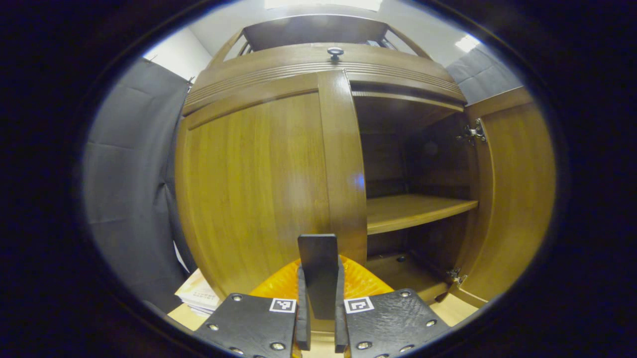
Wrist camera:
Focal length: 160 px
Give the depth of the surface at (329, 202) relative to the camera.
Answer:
~17.4 cm
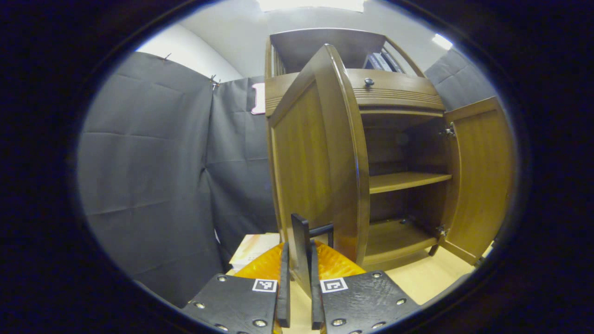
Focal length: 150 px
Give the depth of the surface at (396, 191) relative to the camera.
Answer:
~64.3 cm
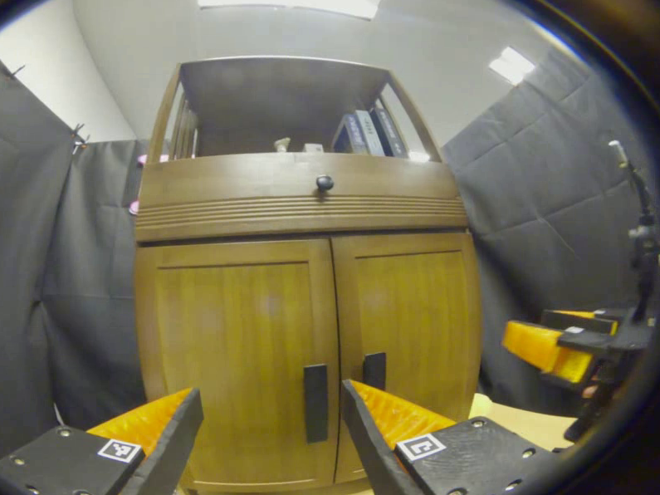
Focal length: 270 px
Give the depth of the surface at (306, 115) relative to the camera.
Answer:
~83.5 cm
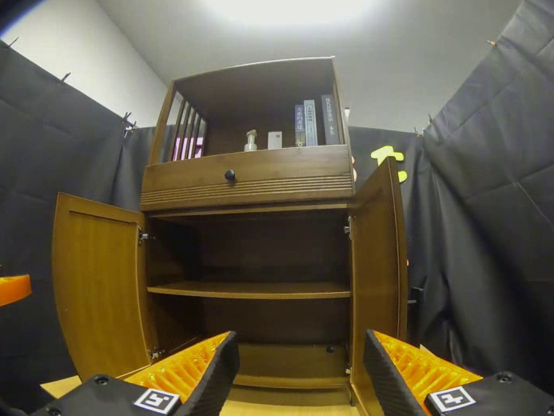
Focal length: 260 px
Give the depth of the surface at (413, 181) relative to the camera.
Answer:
~128.8 cm
